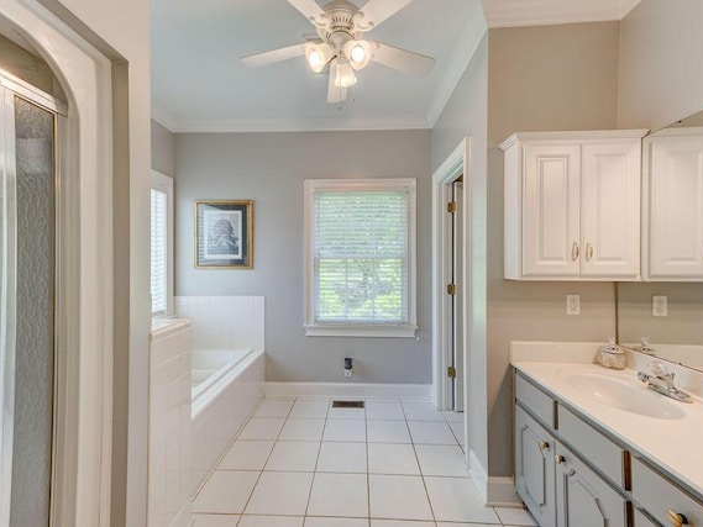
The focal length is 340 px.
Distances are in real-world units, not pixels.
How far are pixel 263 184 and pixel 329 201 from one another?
2.21 feet

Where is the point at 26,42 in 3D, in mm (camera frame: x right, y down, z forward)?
(-917, -624, 931)

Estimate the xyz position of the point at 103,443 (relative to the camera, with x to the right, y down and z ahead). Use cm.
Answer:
(-87, 63, 116)

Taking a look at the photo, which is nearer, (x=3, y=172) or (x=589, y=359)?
(x=3, y=172)

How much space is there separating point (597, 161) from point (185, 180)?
3.33 m

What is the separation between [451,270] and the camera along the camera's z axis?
10.1ft

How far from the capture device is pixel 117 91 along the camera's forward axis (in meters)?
1.17

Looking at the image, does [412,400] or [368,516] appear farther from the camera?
[412,400]

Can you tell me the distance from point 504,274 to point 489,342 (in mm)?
390

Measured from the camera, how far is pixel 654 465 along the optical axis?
1021mm

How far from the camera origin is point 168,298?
330 cm

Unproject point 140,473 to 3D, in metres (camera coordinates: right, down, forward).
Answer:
(-0.81, 0.81, 1.28)

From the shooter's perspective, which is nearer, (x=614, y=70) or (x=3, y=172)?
(x=3, y=172)

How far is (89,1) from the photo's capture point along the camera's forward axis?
993mm

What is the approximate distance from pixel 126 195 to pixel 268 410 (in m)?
2.42

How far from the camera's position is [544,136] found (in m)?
1.73

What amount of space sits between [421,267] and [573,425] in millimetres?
2019

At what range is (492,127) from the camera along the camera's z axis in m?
1.90

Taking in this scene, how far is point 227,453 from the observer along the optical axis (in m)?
2.32

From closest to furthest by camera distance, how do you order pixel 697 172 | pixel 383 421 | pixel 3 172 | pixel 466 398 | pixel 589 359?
pixel 3 172 → pixel 697 172 → pixel 589 359 → pixel 466 398 → pixel 383 421

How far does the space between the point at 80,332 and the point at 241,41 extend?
1982 mm

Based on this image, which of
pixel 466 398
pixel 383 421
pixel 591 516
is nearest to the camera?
pixel 591 516

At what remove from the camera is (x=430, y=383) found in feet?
10.9
